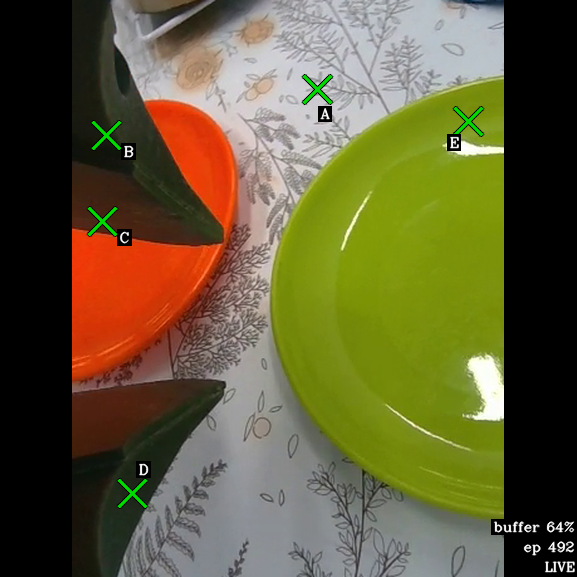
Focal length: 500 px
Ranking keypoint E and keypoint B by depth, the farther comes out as keypoint E.
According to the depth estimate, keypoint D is 79 millimetres from the camera.
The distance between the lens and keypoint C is 114 millimetres.
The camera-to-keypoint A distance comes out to 244 millimetres.
